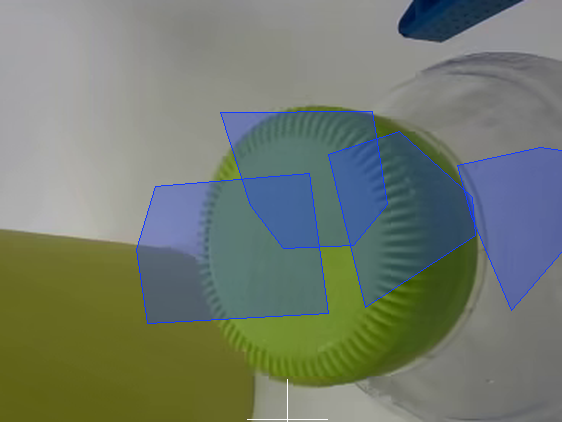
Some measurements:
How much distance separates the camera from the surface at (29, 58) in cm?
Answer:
about 50.7 cm
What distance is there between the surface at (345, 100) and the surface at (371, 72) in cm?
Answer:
about 1.8 cm
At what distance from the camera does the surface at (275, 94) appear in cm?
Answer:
about 33.4 cm
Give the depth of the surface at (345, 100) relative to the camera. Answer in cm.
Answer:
about 30.5 cm
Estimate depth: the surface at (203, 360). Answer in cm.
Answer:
about 30.5 cm
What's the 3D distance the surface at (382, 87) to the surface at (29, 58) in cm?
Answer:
about 34.5 cm
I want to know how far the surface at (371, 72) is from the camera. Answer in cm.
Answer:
about 29.6 cm
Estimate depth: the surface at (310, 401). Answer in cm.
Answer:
about 31.1 cm
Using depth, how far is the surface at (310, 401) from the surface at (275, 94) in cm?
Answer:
about 16.6 cm
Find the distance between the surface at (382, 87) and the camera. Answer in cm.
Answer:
about 29.2 cm
